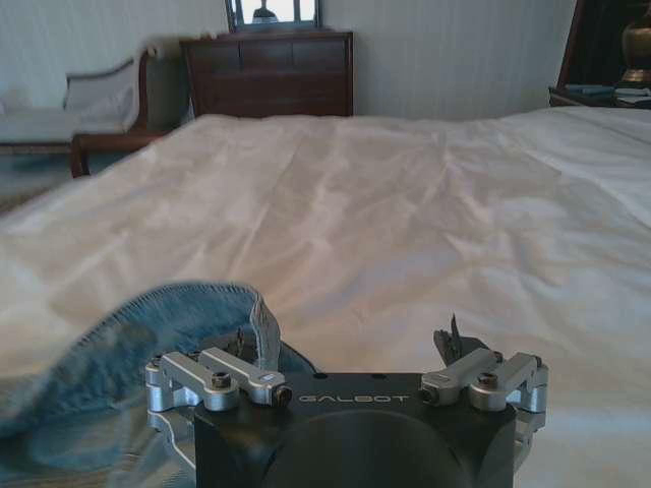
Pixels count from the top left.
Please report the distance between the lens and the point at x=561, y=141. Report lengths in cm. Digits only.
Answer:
94.3
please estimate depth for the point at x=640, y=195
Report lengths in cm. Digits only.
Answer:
63.4
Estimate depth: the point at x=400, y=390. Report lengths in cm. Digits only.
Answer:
13.0
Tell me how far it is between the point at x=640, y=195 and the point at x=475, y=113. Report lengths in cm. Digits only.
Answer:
284.2
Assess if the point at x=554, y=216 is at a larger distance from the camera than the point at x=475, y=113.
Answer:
no
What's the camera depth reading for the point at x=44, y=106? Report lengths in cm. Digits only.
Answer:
340.5
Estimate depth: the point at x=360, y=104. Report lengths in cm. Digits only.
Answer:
323.3
